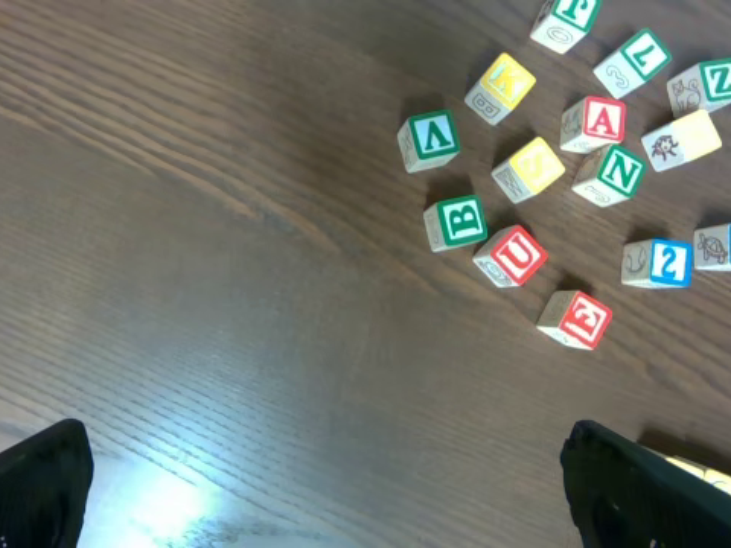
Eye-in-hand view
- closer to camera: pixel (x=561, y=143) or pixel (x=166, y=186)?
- pixel (x=166, y=186)
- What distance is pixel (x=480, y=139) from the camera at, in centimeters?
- 36.9cm
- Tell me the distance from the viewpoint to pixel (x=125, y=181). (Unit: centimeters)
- 32.3cm
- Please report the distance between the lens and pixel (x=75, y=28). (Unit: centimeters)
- 32.4cm
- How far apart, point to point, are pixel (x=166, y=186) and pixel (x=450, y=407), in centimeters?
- 24.8cm
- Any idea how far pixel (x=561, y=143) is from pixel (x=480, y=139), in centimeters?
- 6.1cm
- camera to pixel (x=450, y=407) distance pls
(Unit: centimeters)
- 35.1cm
